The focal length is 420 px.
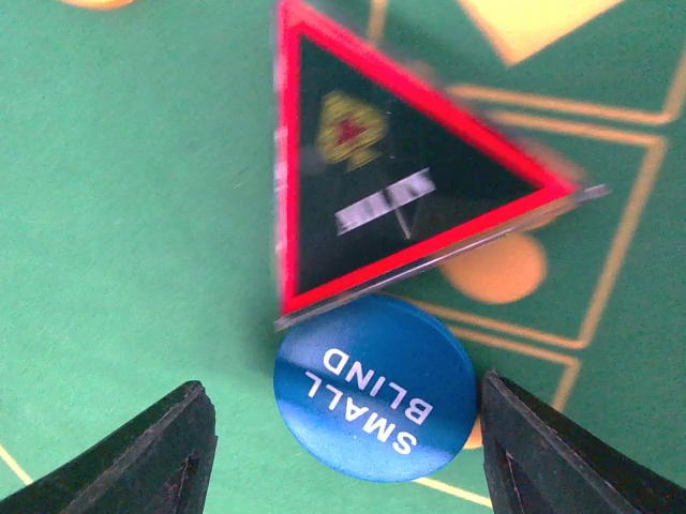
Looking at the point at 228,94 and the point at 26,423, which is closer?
the point at 228,94

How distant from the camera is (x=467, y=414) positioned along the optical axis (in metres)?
0.091

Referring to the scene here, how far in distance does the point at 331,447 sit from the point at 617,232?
0.077 metres

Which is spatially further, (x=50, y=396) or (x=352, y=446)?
(x=50, y=396)

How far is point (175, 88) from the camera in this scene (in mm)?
92

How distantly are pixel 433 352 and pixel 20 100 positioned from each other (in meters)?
0.117

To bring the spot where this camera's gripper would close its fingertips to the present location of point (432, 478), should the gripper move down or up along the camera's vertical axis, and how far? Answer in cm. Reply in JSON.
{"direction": "down", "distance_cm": 2.1}

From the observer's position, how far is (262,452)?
115 mm

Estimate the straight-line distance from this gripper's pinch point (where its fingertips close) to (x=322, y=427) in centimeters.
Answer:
1.0

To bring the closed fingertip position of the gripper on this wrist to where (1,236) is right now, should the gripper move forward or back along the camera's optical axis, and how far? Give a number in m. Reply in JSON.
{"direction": "forward", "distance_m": 0.022}

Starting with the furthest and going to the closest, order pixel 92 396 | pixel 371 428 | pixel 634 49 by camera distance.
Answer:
pixel 92 396 > pixel 371 428 > pixel 634 49

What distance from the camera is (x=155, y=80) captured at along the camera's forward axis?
93 millimetres

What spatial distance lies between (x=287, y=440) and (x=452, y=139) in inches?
3.40

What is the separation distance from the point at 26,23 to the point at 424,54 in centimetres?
9.3

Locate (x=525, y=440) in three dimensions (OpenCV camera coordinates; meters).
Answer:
(0.033, 0.033, 0.076)

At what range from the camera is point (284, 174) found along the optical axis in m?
0.084

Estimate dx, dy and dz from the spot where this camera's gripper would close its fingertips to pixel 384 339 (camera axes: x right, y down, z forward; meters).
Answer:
(0.008, -0.015, -0.003)

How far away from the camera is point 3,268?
121 millimetres

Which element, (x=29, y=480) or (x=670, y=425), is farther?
(x=29, y=480)

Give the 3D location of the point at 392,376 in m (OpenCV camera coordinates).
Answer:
(0.011, 0.026, 0.093)

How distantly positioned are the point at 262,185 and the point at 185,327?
0.146 ft

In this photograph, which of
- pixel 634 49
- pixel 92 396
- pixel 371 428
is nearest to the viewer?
pixel 634 49

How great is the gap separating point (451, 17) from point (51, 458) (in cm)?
17.5

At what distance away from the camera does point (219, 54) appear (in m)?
0.088

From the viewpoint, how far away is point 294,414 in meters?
0.102

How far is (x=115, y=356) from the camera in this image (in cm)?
11.9

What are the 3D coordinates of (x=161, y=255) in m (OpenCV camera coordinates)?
(-0.046, -0.001, 0.106)
